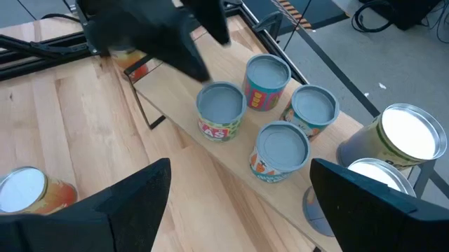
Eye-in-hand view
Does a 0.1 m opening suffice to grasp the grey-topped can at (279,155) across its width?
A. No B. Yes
B.
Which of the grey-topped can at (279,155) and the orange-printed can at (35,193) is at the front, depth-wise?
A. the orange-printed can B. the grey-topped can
B.
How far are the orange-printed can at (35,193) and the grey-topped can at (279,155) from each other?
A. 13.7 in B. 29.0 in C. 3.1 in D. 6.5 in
A.
